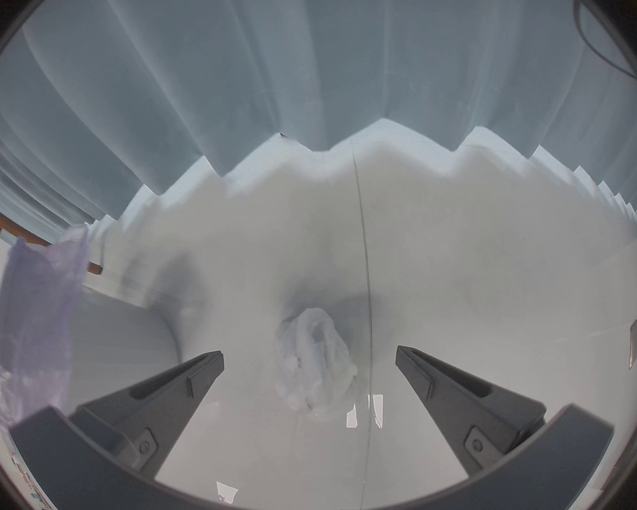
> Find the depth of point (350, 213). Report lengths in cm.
26.5 cm
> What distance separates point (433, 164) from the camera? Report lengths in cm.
28.6 cm
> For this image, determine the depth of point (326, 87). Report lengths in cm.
18.9 cm
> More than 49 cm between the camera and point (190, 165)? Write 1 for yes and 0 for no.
0
